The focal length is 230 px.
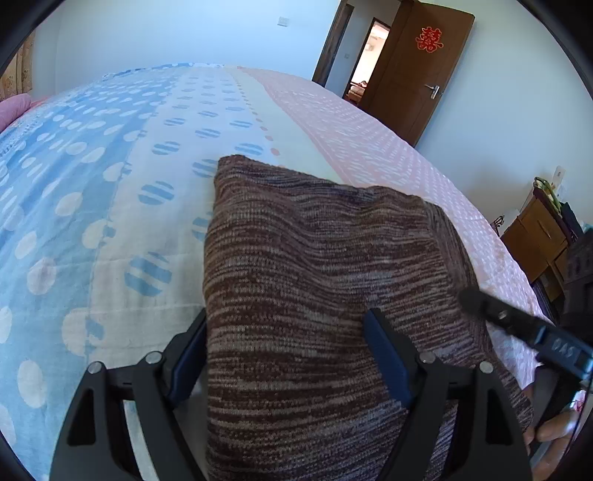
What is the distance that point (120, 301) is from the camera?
105 mm

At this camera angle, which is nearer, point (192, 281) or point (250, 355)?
point (250, 355)

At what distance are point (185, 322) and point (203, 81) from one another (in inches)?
25.62

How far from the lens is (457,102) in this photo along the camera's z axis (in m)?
1.245

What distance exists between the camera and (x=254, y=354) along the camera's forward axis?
7.8cm

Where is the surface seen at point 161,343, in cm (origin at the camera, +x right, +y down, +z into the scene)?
(-6.8, 4.8, 10.0)

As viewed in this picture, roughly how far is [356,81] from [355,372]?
4546 millimetres

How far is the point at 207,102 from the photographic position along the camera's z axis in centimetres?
33.9

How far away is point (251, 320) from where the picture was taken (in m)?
0.085

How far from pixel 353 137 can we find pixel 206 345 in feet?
1.390

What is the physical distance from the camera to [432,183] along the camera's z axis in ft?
1.210

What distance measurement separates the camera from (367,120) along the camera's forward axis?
0.553 m

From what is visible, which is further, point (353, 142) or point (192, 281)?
point (353, 142)

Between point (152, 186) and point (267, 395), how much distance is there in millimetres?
188

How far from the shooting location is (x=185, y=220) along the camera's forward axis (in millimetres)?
157

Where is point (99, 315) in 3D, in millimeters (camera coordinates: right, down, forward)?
(-111, 36, 95)

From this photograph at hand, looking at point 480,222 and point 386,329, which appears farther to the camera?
point 480,222
